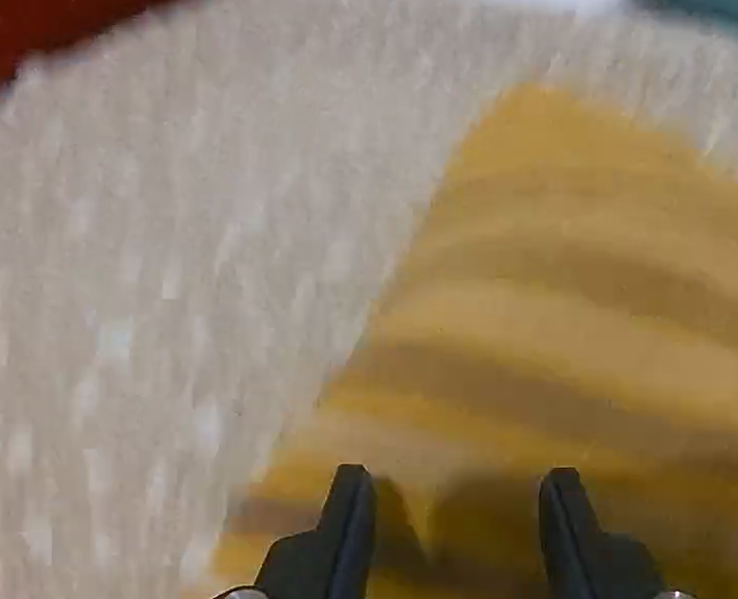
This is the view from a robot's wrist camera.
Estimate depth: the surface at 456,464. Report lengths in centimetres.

about 13.3 cm

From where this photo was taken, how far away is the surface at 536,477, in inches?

about 5.1 in

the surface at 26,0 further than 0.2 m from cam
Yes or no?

yes

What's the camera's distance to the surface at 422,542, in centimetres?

about 12.3 cm

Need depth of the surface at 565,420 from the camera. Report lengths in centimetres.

about 13.7 cm

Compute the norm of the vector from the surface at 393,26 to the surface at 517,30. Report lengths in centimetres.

about 9.5 cm

